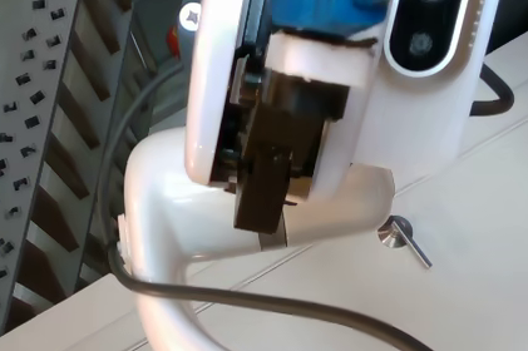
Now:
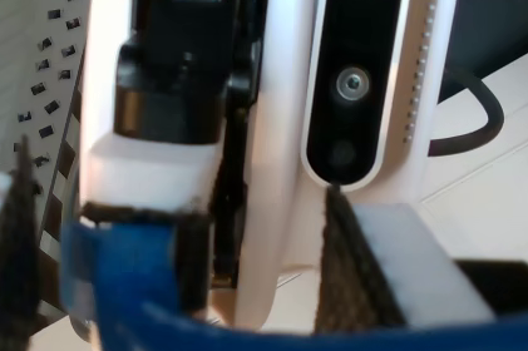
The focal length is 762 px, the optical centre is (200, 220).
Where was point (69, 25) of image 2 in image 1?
[54, 15]
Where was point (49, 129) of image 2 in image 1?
[35, 119]
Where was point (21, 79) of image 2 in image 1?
[6, 70]
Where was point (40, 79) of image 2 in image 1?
[25, 70]
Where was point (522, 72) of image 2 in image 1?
[504, 59]
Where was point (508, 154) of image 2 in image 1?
[491, 140]
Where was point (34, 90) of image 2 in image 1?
[19, 81]
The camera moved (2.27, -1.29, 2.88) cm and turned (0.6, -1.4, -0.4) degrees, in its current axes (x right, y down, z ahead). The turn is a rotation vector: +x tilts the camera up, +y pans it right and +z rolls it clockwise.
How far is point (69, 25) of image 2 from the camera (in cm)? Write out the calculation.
Same point in image 1: (54, 15)
Lens distortion: small
Without the rotation = (54, 15) rotated by (-0.6, 1.4, 0.4) degrees = (75, 23)
Parallax in x = 75 - 69 = 6 px, too small to triangulate
Depth by eye: about 343.9 cm
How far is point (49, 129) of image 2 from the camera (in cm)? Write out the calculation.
Same point in image 1: (35, 119)
Lens distortion: small
Without the rotation = (35, 119) rotated by (-0.6, 1.4, 0.4) degrees = (55, 127)
Parallax in x = 55 - 49 = 6 px, too small to triangulate
Depth by eye: about 335.3 cm
